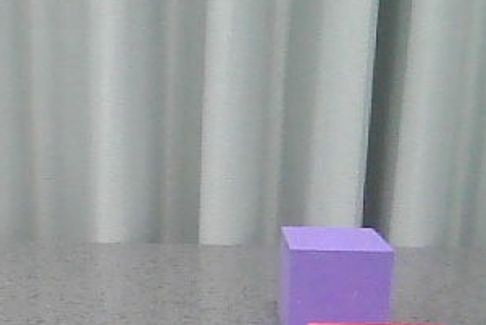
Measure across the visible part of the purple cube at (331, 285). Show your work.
Actual size ≈ 6.4 cm
Edges: (282, 284), (391, 287)
Size in the image = √((391 - 282)² + (287 - 284)²) = 109 px
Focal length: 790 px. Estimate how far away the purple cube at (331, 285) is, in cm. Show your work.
Depth = focal length × actual size / size in the image = 790 × 6.4 / 109 = 46.4 cm
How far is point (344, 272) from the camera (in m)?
0.467
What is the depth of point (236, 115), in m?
0.688
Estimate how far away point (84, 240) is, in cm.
73.2
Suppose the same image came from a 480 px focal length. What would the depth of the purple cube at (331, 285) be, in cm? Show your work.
Depth = focal length × actual size / size in the image = 480 × 6.4 / 109 = 28.2 cm
